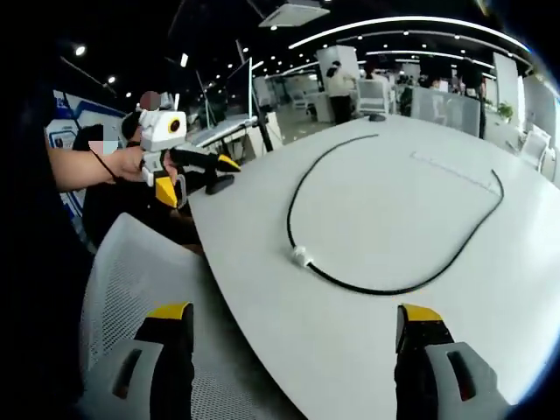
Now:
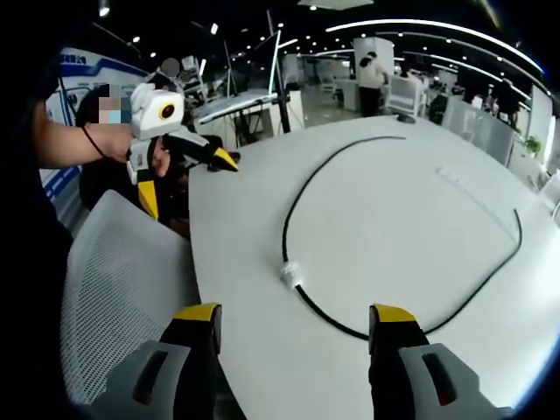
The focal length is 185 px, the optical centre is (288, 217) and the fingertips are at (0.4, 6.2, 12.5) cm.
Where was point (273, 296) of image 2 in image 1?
[287, 276]
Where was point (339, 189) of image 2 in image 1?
[329, 187]
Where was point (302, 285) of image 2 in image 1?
[313, 262]
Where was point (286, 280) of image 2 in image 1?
[298, 261]
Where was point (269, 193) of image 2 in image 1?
[267, 200]
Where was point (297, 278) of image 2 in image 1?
[307, 257]
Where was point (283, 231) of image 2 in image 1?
[287, 224]
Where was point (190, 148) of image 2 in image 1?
[195, 158]
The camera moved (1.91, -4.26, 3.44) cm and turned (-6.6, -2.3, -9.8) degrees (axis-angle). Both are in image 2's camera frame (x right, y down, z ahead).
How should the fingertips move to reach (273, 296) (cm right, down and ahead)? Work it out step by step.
Same point in image 1: (287, 276)
Lens distortion: small
Corrected for the turn = (287, 276) rotated by (6.6, 2.3, 9.8) degrees = (286, 253)
Disparity in y = 253 − 296 = -43 px
Pixels from centre = 253 − 217 = 36 px
Depth = (focal length × move down − pixels from centre × move ahead) / disparity = (185 × (-4.26) − 36 × 3.44) / (-43) = (-788.1 − 123.84) / (-43) = -911.94 / (-43) = 21.2 cm
Right of the camera ≈ -1.9 cm
Down from the camera ≈ 9.7 cm
From the fingertips = (right, down, depth) − fingertips = (-1.9, 9.7, 21.2) − (0.4, 6.2, 12.5) = (-2.3, 3.5, 8.7) cm
Would the fingertips close on that exact spot? no
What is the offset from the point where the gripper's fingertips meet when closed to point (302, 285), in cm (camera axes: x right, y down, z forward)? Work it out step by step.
Same point in image 1: (313, 262)
Lens distortion: small
Corrected for the turn = (313, 262) rotated by (6.6, 2.3, 9.8) degrees = (314, 244)
Disparity in y = 244 − 285 = -41 px
Pixels from centre = 244 − 217 = 27 px
Depth = (focal length × move down − pixels from centre × move ahead) / disparity = (185 × (-4.26) − 27 × 3.44) / (-41) = (-788.1 − 92.88) / (-41) = -880.98 / (-41) = 21.5 cm
Right of the camera ≈ 1.6 cm
Down from the camera ≈ 8.3 cm
From the fingertips = (right, down, depth) − fingertips = (1.6, 8.3, 21.5) − (0.4, 6.2, 12.5) = (1.2, 2.1, 9.0) cm
Would the fingertips close on that exact spot? no
